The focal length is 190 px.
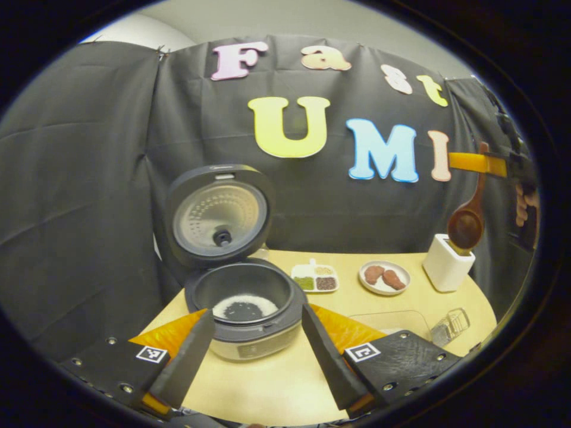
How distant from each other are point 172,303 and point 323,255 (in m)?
0.65

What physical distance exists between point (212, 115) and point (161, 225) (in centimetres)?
69.4

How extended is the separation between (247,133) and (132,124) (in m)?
0.60

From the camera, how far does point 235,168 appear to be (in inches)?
12.95

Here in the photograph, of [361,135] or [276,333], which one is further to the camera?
[361,135]

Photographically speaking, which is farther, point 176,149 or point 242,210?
point 176,149

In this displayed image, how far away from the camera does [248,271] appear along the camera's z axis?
0.45 meters

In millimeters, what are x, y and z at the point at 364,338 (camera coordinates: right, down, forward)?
(50, 81, 81)

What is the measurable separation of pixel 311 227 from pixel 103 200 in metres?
0.94

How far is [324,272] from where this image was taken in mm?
690

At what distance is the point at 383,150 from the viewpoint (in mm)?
766

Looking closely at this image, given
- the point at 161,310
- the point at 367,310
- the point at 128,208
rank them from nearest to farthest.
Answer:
1. the point at 367,310
2. the point at 128,208
3. the point at 161,310

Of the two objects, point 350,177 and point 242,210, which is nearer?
point 242,210

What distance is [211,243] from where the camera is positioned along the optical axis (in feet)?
1.36

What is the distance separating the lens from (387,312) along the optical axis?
18.14 inches

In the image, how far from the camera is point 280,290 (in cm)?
42.4

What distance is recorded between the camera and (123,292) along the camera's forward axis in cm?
55.8

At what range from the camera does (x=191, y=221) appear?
1.176 feet

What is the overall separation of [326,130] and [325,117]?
0.238 ft

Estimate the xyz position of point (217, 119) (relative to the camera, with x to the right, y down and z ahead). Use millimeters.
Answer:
(-293, -499, 737)

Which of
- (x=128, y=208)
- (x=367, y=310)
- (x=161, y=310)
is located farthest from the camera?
(x=161, y=310)

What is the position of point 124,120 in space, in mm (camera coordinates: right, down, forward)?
(-737, -526, 551)

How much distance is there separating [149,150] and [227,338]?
1003 millimetres
